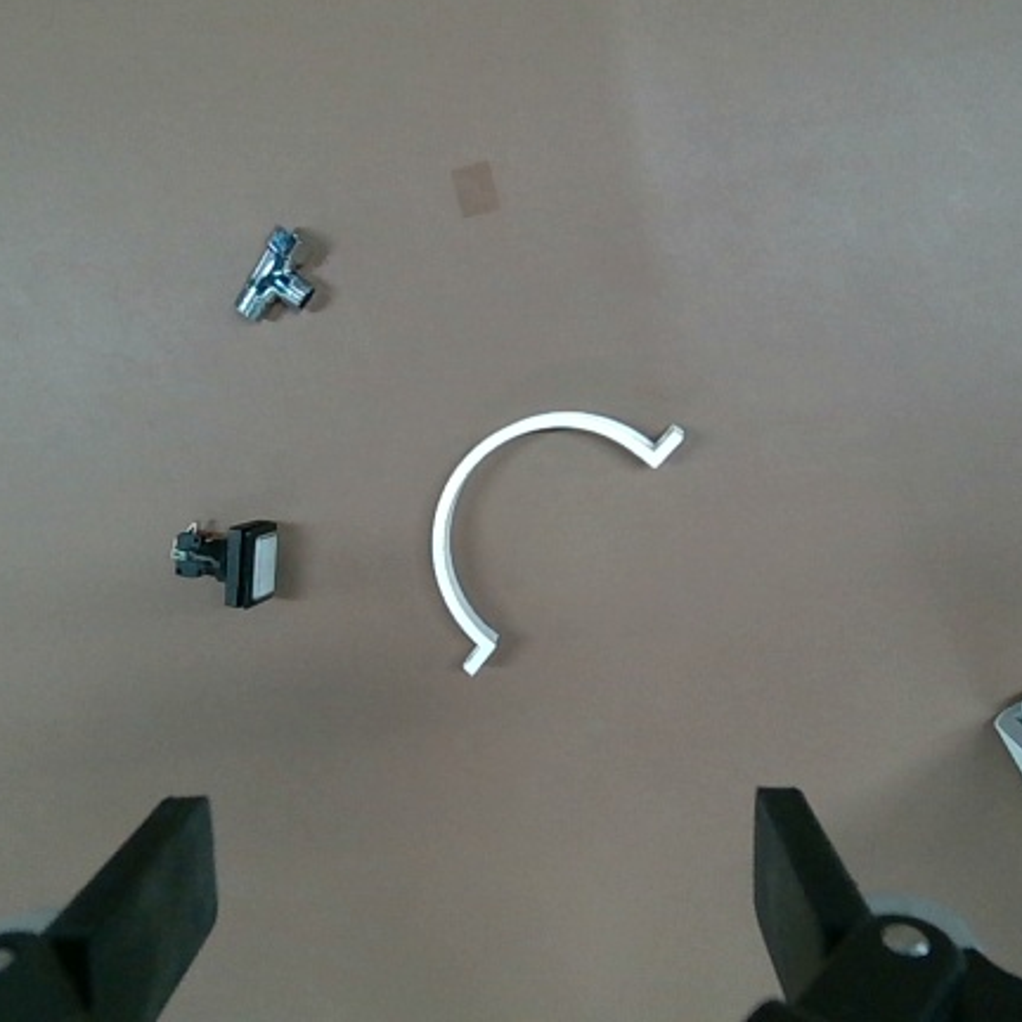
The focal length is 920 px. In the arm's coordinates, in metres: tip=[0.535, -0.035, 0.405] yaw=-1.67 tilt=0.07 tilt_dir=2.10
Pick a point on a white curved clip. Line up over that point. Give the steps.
White curved clip: pixel (564, 419)
Going straight down, the gripper lands at: (567, 480)
Error right in the image: about -0.001 m
Error up in the image: about 0.038 m
Image right, in the arm's axes = (cos(yaw), sin(yaw)) = (cos(-1.67), sin(-1.67)) = (-0.099, -0.995)
Image up, in the arm's axes = (-sin(yaw), cos(yaw)) = (0.995, -0.099)
Move = error right * image right + error up * image up = -0.001 * (-0.099, -0.995) + 0.038 * (0.995, -0.099) = (0.038, -0.003) m
Target = tip + move = (0.535, -0.035) + (0.038, -0.003) = (0.573, -0.038) m
Length of the move = sqrt(0.038^2 + (-0.003)^2) = 0.038 m
Lined up already (within 0.02 m)? 0.038 >= 0.02, so no
